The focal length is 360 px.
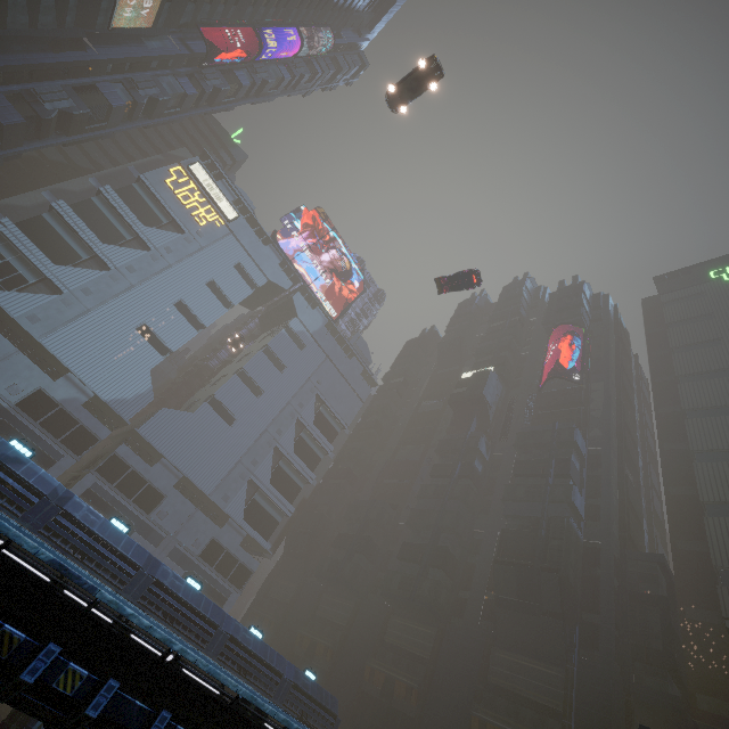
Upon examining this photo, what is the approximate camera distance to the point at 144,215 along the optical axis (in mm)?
49656

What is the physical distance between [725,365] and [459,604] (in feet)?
134

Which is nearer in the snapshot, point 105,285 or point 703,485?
point 703,485

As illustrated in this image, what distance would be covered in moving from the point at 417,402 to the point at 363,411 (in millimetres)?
11272

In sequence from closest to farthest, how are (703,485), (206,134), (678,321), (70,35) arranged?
(703,485) → (70,35) → (678,321) → (206,134)

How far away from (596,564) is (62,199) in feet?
227

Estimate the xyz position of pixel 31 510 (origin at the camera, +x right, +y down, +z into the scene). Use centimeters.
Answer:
(-1547, 680, 1692)

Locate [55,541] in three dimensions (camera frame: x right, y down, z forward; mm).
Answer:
(-14662, 8398, 17281)

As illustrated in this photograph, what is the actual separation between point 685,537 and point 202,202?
7171cm

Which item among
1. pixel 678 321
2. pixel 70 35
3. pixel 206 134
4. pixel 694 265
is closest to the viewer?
pixel 70 35

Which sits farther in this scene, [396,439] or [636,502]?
[396,439]

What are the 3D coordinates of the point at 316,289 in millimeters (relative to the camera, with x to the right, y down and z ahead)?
(-9081, -13996, 68375)

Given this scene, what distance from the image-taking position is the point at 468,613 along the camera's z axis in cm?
3694

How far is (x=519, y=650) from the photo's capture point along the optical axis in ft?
104

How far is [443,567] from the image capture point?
39.4 metres

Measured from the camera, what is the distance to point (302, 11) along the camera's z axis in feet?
214

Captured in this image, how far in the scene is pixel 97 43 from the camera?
41812mm

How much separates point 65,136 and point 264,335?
37.1 meters

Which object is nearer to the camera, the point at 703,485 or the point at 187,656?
the point at 187,656

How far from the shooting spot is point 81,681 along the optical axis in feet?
21.8

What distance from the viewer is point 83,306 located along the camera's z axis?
4194 centimetres

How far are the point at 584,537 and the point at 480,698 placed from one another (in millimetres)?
17347

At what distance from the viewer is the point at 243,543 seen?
51781mm
